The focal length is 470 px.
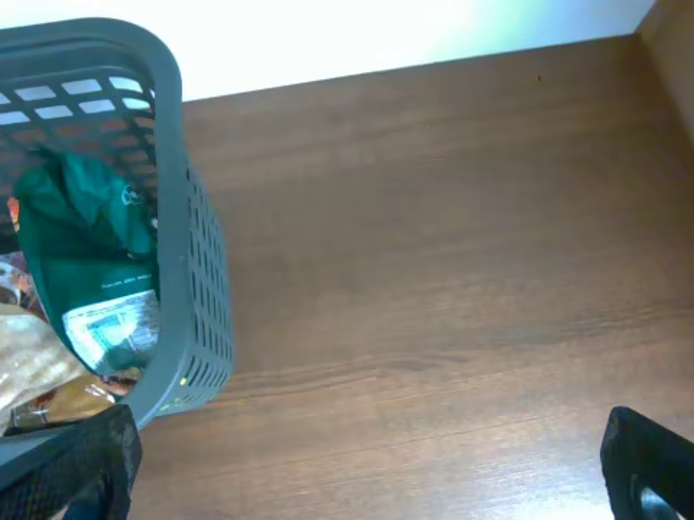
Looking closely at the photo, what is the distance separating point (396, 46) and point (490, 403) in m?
0.479

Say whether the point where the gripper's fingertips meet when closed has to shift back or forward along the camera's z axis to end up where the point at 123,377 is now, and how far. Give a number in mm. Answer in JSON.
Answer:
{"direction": "forward", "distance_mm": 224}

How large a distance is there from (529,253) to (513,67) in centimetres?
29.2

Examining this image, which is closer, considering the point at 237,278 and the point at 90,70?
the point at 90,70

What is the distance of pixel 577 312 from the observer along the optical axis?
0.543 metres

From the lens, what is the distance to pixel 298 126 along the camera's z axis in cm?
65.0

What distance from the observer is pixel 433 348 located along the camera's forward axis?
1.762 feet

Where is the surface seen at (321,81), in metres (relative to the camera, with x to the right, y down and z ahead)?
(-0.035, -0.256, 0.675)

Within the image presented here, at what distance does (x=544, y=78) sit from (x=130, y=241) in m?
0.597

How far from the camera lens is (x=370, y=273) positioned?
0.572 meters

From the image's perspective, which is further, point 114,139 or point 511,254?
point 511,254

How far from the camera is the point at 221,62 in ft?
2.030

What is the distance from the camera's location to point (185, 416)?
20.67 inches

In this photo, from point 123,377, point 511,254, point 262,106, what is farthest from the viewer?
point 262,106

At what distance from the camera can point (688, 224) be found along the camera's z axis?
0.575m

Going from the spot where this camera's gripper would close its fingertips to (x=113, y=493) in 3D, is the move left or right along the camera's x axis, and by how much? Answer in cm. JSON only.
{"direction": "left", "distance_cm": 4.8}

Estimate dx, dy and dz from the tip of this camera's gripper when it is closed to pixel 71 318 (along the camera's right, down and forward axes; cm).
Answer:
(-17.9, 0.3, 21.1)

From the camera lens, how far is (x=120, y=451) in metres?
0.091

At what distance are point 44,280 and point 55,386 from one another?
141 mm

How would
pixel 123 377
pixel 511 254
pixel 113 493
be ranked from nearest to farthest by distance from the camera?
1. pixel 113 493
2. pixel 123 377
3. pixel 511 254

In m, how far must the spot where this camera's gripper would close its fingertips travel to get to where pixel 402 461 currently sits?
0.446

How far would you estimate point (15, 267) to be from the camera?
17.15 inches

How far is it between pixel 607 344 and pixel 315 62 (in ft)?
1.700

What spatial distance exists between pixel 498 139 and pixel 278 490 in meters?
0.511

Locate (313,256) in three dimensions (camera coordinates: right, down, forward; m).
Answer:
(-0.041, -0.005, 0.583)

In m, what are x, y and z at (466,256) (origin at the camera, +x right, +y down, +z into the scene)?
(0.148, -0.005, 0.574)

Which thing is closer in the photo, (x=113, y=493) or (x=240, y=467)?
(x=113, y=493)
